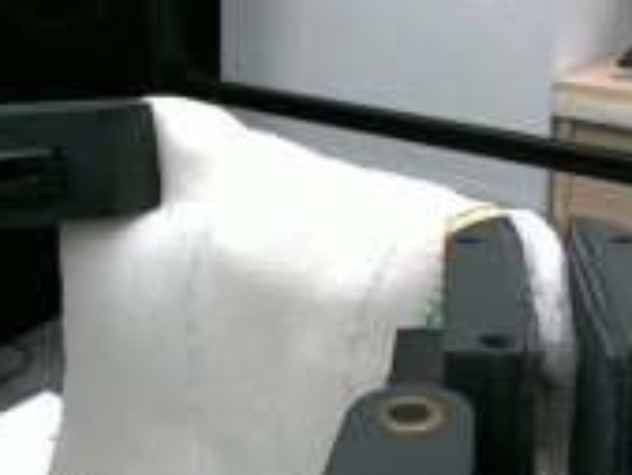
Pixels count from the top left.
| distance pixel column 192, row 267 to the cloth at column 241, row 327 | 1.7 centimeters |
| shallower of pixel column 46, row 196 and pixel column 143, row 31 | Pixel column 46, row 196 |
| the cloth at column 241, row 327 camera depth | 15.7 centimeters |
| measured depth of pixel column 61, row 24 | 163.2 centimeters |
| range to pixel column 596, row 308 | 8.5 centimeters |
| camera-to-pixel column 192, row 267 distance | 16.6 centimeters |
| viewer distance to pixel column 293, row 181 | 16.7 centimeters |
| pixel column 192, row 166 depth from viewpoint | 18.1 centimeters |
